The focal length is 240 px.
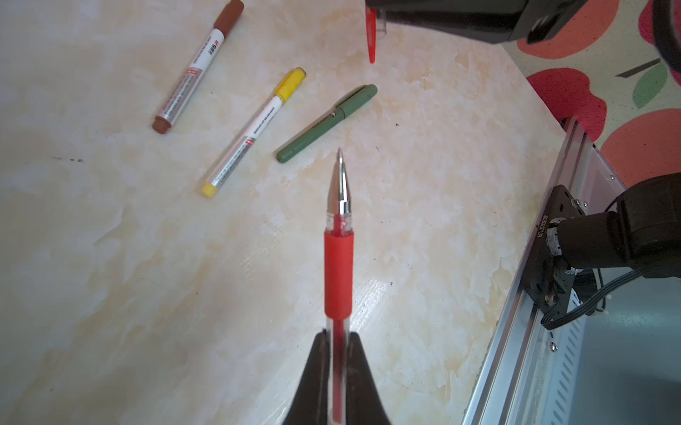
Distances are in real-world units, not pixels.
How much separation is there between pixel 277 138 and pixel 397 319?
18.7 cm

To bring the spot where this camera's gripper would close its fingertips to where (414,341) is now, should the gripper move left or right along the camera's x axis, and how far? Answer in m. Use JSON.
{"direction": "right", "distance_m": 0.072}

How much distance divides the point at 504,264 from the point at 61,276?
15.60 inches

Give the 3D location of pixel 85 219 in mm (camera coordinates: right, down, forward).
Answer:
(-155, 7, 148)

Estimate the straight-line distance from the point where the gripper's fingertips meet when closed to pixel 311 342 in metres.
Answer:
0.099

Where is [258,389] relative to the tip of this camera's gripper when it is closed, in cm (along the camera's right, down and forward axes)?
(-5.1, 6.4, 6.6)

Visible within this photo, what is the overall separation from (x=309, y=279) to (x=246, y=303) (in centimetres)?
4.9

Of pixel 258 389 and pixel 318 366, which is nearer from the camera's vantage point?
pixel 318 366

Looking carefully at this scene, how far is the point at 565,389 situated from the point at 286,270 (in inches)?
13.80

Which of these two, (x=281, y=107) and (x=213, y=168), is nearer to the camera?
(x=213, y=168)

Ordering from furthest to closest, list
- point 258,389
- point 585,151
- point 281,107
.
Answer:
point 585,151 > point 281,107 > point 258,389

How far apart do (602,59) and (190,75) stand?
0.640 m

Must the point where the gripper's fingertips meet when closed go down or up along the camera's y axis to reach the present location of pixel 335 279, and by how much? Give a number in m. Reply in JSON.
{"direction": "up", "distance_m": 0.028}

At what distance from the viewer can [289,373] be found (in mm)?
170

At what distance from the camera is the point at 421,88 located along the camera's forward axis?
0.312m

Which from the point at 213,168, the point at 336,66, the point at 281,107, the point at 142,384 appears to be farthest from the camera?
the point at 336,66

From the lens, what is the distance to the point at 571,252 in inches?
11.87

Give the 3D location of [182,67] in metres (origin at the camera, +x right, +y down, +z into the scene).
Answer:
(-0.126, -0.107, 0.196)

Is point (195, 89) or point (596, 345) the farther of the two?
point (596, 345)

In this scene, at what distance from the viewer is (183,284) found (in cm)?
15.9

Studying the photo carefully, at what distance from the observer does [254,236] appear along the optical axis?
18.5cm

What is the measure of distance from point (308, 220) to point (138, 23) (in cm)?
20.0

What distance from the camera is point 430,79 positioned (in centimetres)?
32.4

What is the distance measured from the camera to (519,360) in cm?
26.0

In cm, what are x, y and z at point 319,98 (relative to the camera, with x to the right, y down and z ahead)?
(-1.6, -10.4, 24.3)

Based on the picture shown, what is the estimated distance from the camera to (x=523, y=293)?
0.955 ft

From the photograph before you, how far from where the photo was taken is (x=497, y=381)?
24.2cm
